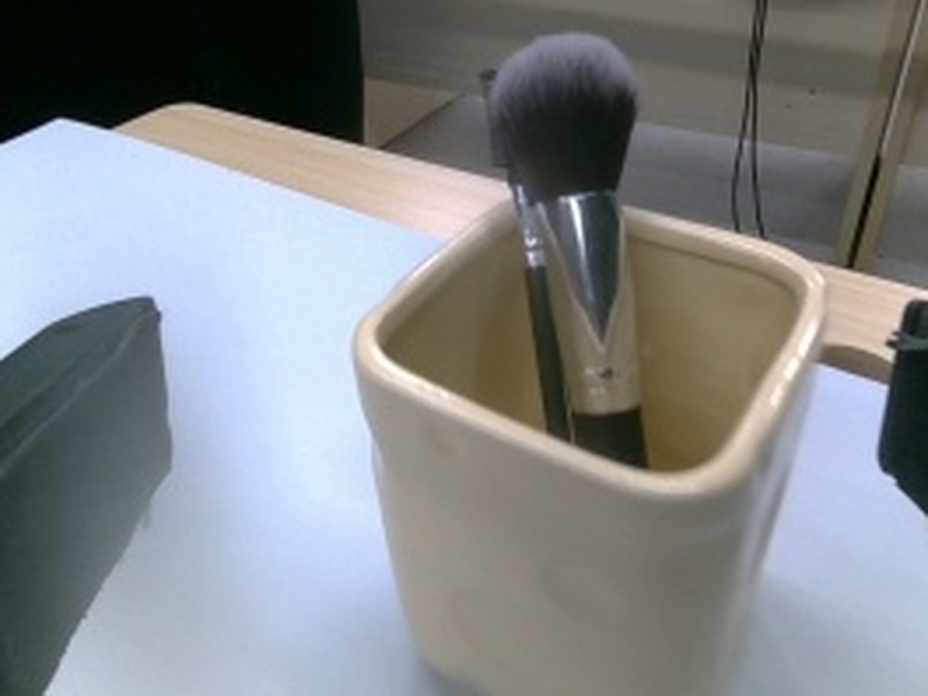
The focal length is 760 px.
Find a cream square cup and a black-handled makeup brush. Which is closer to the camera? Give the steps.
Cream square cup: pixel (576, 561), depth ≈ 13.8 cm
Black-handled makeup brush: pixel (565, 82), depth ≈ 16.6 cm
Compare the depths: 13.8 < 16.6
Answer: cream square cup
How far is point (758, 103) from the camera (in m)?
1.35
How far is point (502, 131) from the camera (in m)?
0.18
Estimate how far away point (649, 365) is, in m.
0.20
